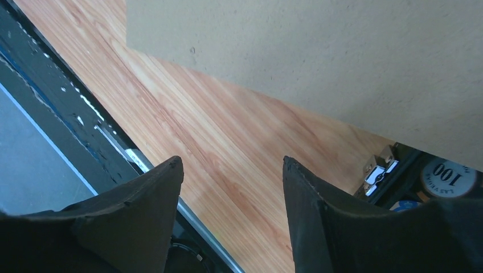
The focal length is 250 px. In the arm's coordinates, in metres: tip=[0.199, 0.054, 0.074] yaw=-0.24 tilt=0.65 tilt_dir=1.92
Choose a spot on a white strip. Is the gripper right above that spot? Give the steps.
White strip: pixel (44, 136)
Spot straight below the gripper: (262, 131)
Error right in the image ≈ -0.341 m
Error up in the image ≈ -0.054 m
Image right, in the arm's axes = (cos(yaw), sin(yaw)) = (cos(-0.24), sin(-0.24)) = (0.971, -0.238)
Image up, in the arm's axes = (-sin(yaw), cos(yaw)) = (0.238, 0.971)
Move = error right × image right + error up × image up = -0.341 × (0.971, -0.238) + (-0.054) × (0.238, 0.971) = (-0.344, 0.029) m
Target = tip + move = (0.199, 0.054) + (-0.344, 0.029) = (-0.145, 0.083) m
Length of the move = √((-0.344)² + 0.029²) = 0.345 m
Lined up (within 0.02 m)? 0.345 ≥ 0.02, so no
